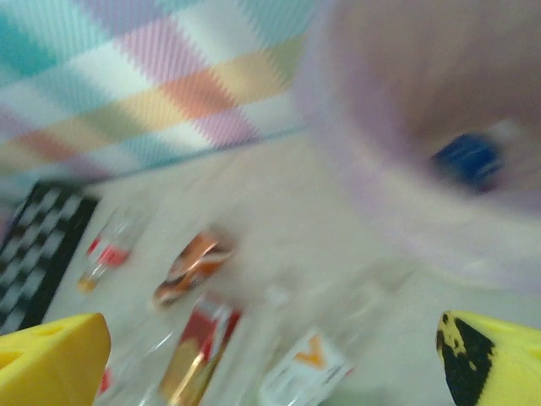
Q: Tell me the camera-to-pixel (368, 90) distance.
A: 23.4 centimetres.
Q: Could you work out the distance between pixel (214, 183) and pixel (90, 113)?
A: Somewhere around 23.4 centimetres.
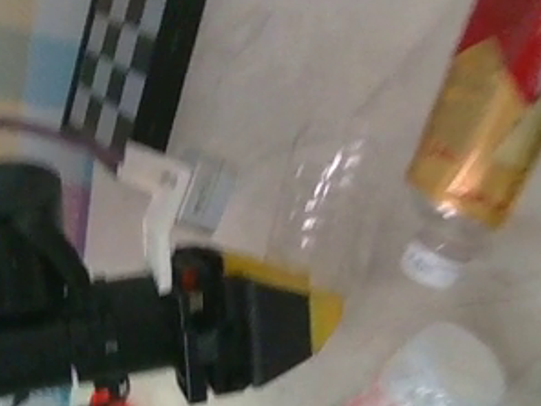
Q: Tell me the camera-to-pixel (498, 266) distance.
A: 39.0 centimetres.
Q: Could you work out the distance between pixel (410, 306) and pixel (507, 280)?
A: Somewhere around 6.8 centimetres.
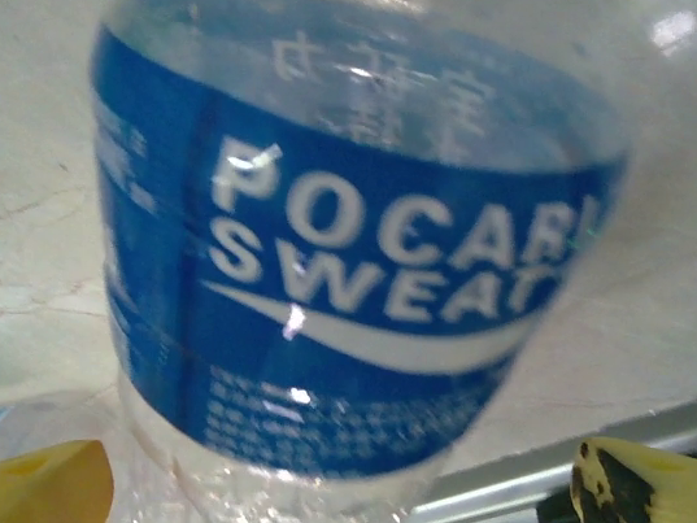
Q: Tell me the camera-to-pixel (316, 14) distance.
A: 8.7 centimetres.
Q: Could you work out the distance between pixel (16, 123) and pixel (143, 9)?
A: Somewhere around 4.3 centimetres.
